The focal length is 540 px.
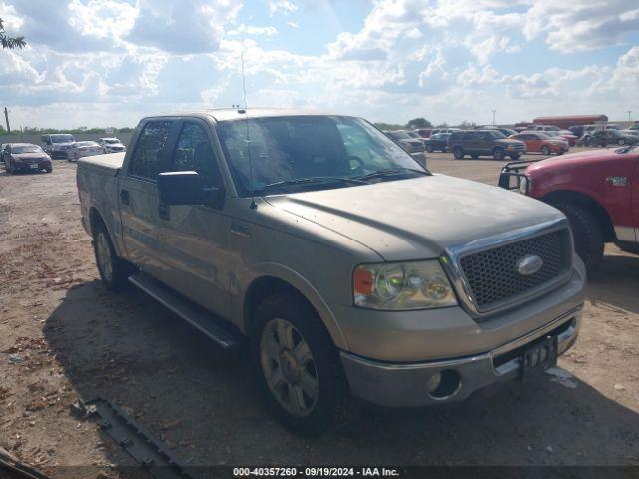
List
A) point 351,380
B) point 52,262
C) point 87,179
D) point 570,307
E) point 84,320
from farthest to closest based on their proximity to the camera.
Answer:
point 52,262, point 87,179, point 84,320, point 570,307, point 351,380

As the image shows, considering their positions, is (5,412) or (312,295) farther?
(5,412)

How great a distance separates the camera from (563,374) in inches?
155

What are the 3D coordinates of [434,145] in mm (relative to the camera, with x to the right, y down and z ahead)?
(8660, -7086, 40844)

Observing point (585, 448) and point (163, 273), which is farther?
point (163, 273)

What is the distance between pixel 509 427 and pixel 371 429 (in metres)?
0.84

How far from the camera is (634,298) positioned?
543 centimetres

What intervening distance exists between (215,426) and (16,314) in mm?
3336

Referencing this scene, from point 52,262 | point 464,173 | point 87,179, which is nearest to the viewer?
point 87,179

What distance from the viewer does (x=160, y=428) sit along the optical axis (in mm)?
3426

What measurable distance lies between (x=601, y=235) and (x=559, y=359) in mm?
2234

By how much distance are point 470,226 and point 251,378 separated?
2.05 metres

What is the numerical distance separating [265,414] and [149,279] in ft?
7.25

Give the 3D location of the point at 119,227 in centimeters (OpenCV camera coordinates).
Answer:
(-200, -12, 543)

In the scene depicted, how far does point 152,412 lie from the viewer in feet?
11.9

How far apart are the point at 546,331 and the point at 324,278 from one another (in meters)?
1.31

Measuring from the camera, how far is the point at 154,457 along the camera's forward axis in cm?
310

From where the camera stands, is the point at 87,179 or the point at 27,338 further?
the point at 87,179

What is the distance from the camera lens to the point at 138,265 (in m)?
5.21

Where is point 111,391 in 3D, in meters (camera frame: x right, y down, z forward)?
(-1.50, 1.10, 3.92)

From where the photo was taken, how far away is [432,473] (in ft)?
9.56

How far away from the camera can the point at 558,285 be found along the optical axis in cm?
326

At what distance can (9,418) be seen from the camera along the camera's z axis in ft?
11.9
